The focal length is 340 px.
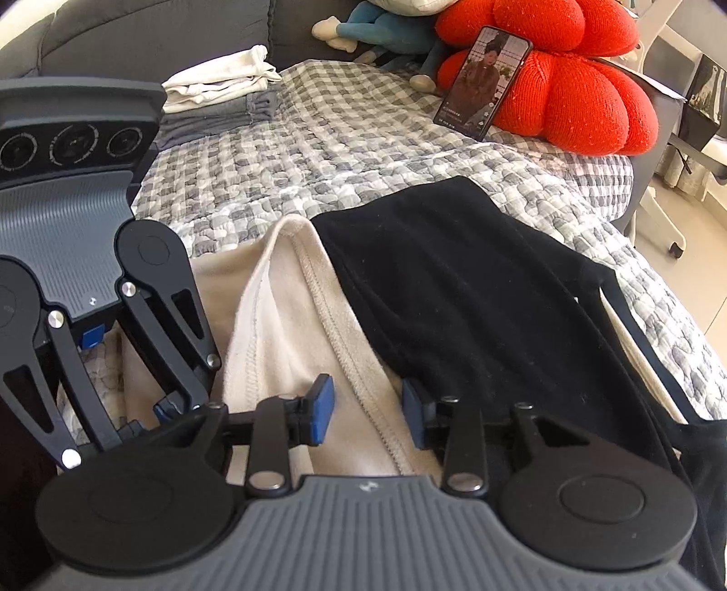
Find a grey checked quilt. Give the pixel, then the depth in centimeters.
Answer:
[363, 159], 33.3 centimeters

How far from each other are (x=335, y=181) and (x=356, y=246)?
112 mm

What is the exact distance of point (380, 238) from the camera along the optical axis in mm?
213

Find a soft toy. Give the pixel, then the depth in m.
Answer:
(386, 32), 0.492 m

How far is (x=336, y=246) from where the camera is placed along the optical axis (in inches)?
8.37

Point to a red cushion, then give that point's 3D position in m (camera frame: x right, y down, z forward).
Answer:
(567, 77), at (0.252, -0.280, 0.295)

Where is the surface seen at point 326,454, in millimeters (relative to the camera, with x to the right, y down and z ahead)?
(-18, 70, 142)

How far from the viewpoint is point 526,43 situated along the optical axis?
280 mm

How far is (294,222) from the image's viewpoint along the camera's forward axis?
0.657 feet

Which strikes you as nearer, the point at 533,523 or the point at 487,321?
the point at 533,523

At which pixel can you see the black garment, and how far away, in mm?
(463,282), 193 mm

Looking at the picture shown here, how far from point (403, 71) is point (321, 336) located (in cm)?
62.2

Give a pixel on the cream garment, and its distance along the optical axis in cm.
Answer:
(282, 328), 18.3 cm

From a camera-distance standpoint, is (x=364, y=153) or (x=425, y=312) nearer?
(x=425, y=312)

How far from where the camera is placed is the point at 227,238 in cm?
24.2

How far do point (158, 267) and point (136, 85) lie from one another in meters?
0.091

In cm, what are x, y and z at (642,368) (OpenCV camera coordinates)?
(18.0, 4.4, 16.2)

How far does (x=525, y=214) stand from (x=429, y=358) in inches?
7.24

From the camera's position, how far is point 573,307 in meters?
0.180

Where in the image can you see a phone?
(481, 82)

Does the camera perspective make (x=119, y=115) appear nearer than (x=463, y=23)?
Yes

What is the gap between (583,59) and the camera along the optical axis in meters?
0.337

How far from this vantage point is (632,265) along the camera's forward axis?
23.4 cm
